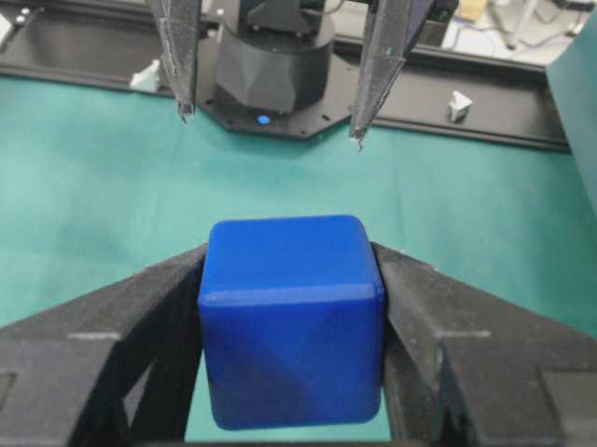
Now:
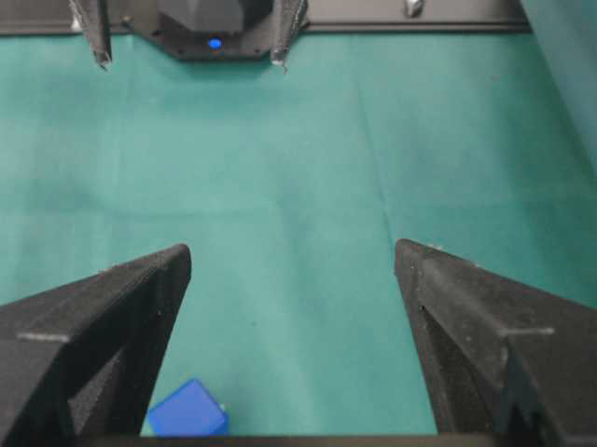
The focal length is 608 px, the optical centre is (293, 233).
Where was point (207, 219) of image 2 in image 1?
hidden
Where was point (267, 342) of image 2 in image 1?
hidden
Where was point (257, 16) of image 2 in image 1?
[310, 99]
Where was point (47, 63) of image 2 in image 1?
[100, 115]
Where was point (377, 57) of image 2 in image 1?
[417, 155]
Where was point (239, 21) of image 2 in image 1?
[290, 102]
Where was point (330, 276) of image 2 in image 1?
hidden
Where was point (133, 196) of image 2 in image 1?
[162, 253]
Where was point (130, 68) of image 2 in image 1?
[178, 131]
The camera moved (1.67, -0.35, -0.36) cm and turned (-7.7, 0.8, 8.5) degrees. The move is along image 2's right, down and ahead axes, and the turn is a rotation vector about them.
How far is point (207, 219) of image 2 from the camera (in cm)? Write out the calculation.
Match in image 1: hidden, so can't triangulate
Depth by eye ≈ 52.5 cm
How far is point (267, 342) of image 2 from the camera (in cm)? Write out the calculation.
Match in image 1: hidden, so can't triangulate
Depth by eye ≈ 47.1 cm
